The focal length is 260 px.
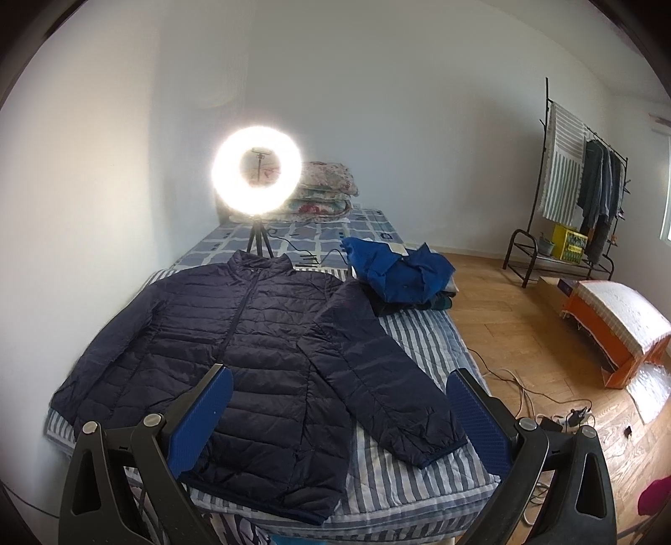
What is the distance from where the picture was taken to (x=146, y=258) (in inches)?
26.27

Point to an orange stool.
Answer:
[617, 319]

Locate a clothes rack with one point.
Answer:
(583,185)

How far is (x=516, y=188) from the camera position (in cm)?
178.1

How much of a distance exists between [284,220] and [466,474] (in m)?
1.43

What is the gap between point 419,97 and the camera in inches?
56.63

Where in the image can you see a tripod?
[257,176]

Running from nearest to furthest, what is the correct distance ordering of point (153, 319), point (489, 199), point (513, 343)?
point (153, 319)
point (513, 343)
point (489, 199)

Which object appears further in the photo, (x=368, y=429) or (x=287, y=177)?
(x=287, y=177)

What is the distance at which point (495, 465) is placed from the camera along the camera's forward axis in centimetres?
6.4

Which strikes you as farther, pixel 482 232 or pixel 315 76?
pixel 482 232

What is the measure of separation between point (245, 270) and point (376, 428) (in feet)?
2.06

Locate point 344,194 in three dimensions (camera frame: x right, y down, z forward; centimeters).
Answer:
(4.5, -51.4, 136.7)

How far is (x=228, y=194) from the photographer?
2.307 feet

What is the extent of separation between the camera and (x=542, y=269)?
192.1 cm

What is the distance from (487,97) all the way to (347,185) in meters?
1.49

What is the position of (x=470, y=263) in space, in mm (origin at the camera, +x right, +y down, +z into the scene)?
(1124, -208, 1957)

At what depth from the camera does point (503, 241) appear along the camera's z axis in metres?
2.05

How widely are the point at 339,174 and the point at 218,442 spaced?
4.439 feet

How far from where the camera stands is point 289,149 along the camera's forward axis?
0.69 metres
